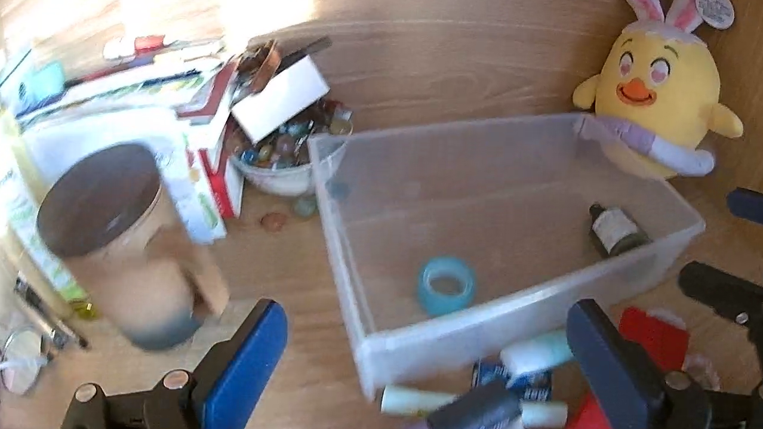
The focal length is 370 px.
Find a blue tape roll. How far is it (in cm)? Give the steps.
Position in the image: (446, 285)
Edges: (417, 286), (474, 286)
Span in pixels = 474 − 417 = 57 px
Real span ≈ 3.7 cm
Depth = focal length × real span ÷ span in pixels = 370 × 3.7 ÷ 57 = 24.0 cm
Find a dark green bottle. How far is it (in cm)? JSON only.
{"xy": [614, 230], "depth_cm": 25.2}
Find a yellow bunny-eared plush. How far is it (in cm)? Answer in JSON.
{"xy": [657, 115], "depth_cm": 30.7}
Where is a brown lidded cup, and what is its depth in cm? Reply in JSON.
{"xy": [123, 240], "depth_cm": 13.2}
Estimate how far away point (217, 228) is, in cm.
26.5
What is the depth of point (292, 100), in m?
0.259
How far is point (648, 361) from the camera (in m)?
0.072
